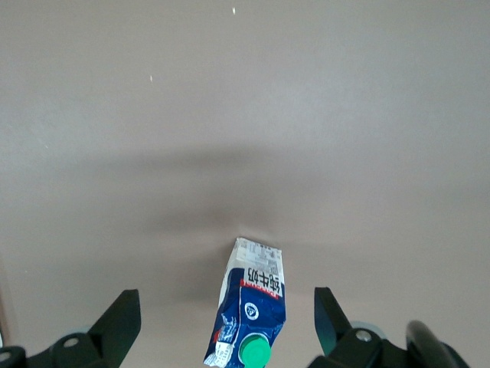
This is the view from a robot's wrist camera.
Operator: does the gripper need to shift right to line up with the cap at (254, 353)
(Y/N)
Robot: Y
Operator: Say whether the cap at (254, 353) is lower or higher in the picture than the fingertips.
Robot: lower
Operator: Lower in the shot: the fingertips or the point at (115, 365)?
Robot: the point at (115, 365)
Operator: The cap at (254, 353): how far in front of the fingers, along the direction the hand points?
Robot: roughly 12.1 centimeters
